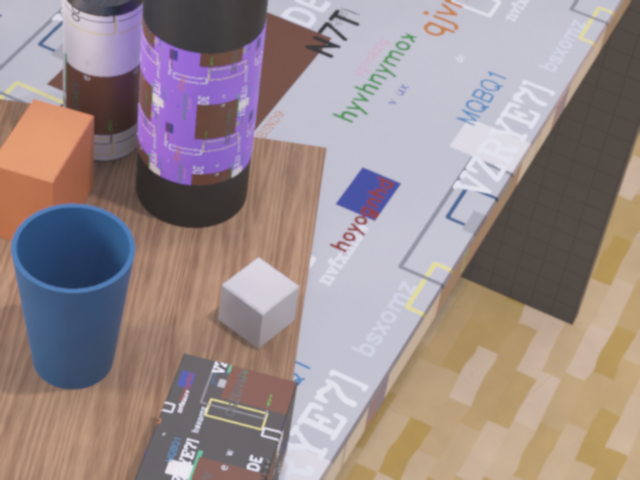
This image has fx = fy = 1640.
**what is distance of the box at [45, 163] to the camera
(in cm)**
102.2 centimetres

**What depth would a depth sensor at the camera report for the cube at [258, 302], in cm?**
100.2 centimetres

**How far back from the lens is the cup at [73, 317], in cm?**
92.4 centimetres

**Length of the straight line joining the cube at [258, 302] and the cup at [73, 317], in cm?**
12.8 centimetres

